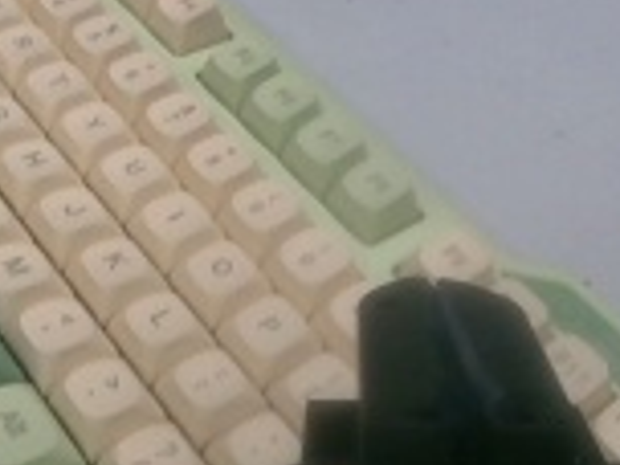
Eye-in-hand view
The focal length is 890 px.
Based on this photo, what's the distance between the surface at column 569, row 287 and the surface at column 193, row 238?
92 millimeters
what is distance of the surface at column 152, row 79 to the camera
241 millimeters
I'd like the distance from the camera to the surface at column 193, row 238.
209 millimeters
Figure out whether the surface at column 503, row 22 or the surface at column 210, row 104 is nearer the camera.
The surface at column 210, row 104
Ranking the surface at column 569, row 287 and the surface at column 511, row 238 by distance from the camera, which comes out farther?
The surface at column 511, row 238
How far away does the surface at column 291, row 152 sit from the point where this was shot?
232 millimeters
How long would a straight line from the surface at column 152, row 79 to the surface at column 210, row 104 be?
16 millimeters
